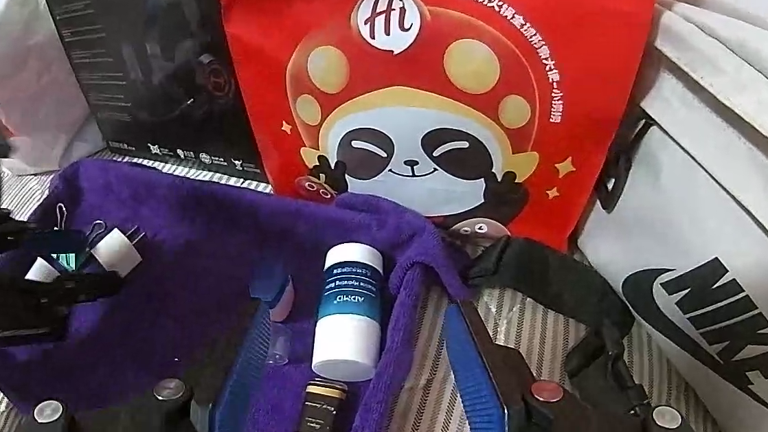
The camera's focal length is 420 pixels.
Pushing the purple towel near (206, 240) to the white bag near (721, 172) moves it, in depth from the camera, closer
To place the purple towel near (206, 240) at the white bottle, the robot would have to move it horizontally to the right in the image.
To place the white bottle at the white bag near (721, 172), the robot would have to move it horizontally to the right in the image.
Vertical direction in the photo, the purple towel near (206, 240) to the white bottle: down.
